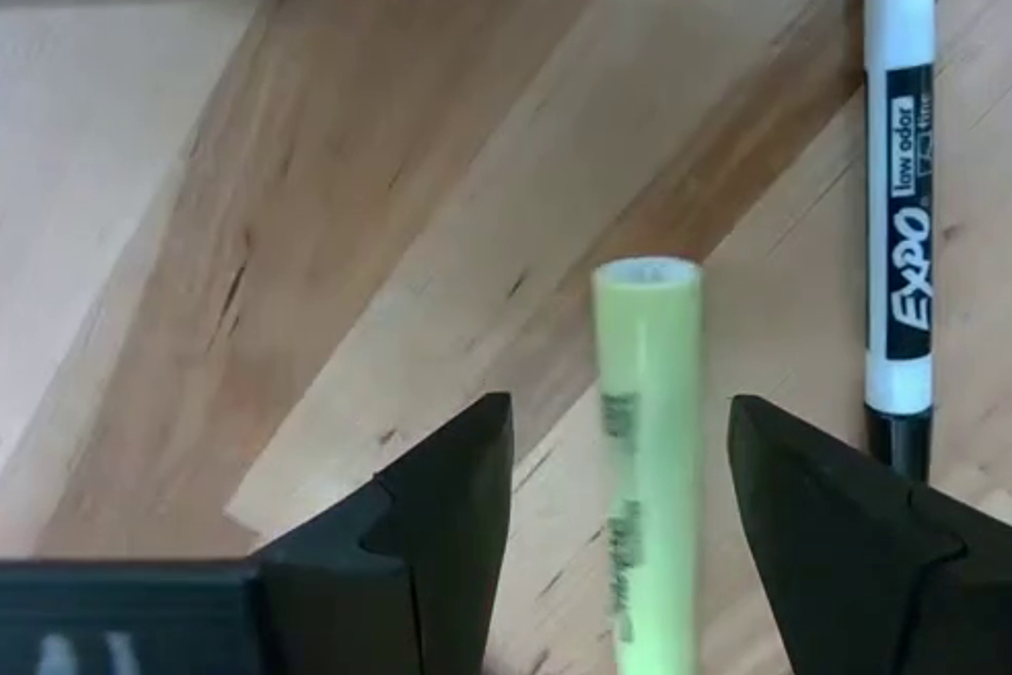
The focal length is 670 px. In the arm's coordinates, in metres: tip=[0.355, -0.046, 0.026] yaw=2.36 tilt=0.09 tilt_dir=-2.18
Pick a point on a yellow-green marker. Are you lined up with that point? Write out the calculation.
Yellow-green marker: at (648, 451)
Spot straight below the gripper: (630, 412)
Error right in the image ≈ 0.004 m
Error up in the image ≈ -0.008 m
Image right, in the arm's axes = (cos(yaw), sin(yaw)) = (cos(2.36), sin(2.36)) = (-0.710, 0.704)
Image up, in the arm's axes = (-sin(yaw), cos(yaw)) = (-0.704, -0.710)
Move = error right * image right + error up * image up = 0.004 * (-0.710, 0.704) + (-0.008) * (-0.704, -0.710) = (0.003, 0.008) m
Goal = tip + move = (0.355, -0.046) + (0.003, 0.008) = (0.358, -0.038) m
Length of the move = sqrt(0.003^2 + 0.008^2) = 0.009 m
Lined up (within 0.02 m)? 0.009 < 0.02, so yes
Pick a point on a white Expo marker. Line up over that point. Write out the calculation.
White Expo marker: at (897, 184)
Spot straight below the gripper: (630, 412)
Error right in the image ≈ 0.043 m
Error up in the image ≈ 0.039 m
Image right, in the arm's axes = (cos(yaw), sin(yaw)) = (cos(2.36), sin(2.36)) = (-0.710, 0.704)
Image up, in the arm's axes = (-sin(yaw), cos(yaw)) = (-0.704, -0.710)
Move = error right * image right + error up * image up = 0.043 * (-0.710, 0.704) + 0.039 * (-0.704, -0.710) = (-0.058, 0.003) m
Goal = tip + move = (0.355, -0.046) + (-0.058, 0.003) = (0.297, -0.043) m
Length of the move = sqrt((-0.058)^2 + 0.003^2) = 0.058 m
Lined up already (within 0.02 m)? 0.058 >= 0.02, so no
